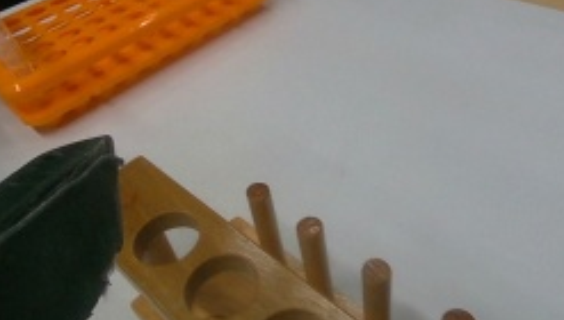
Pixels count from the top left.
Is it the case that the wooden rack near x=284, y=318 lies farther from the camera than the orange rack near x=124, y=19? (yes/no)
No.

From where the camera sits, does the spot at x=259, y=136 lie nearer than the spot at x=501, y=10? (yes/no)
Yes.

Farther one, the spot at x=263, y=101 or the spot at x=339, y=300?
The spot at x=263, y=101.

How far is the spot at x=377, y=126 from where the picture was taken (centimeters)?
32.1cm.

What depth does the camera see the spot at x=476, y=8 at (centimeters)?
40.6cm.

